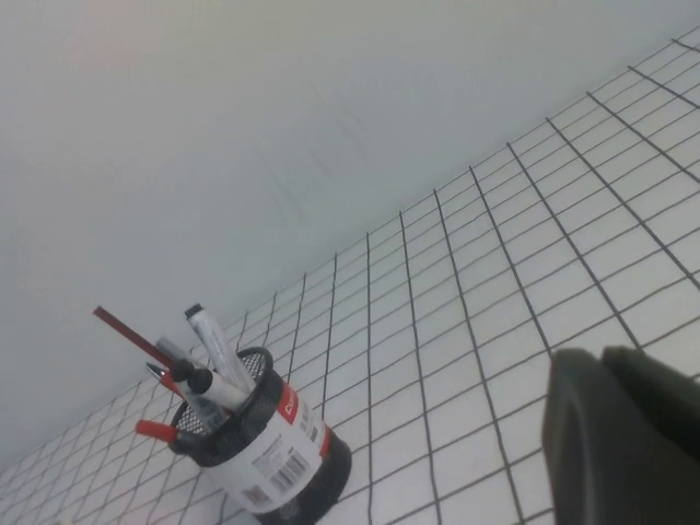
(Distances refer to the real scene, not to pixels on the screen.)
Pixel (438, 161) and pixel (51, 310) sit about 21 inches from each other.
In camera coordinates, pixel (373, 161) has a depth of 30 inches.
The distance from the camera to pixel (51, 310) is 35 inches.
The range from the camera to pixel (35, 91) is 29 inches.
